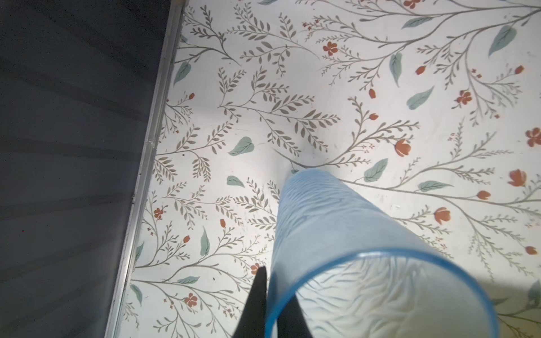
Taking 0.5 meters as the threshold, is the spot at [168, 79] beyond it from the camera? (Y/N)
N
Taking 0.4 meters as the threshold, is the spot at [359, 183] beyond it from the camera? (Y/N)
N
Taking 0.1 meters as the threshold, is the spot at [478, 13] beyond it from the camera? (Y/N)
Y
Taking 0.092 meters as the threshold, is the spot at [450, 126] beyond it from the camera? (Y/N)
Y
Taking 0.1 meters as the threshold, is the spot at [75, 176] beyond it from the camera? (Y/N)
Y
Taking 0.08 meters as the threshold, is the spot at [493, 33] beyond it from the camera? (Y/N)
Y
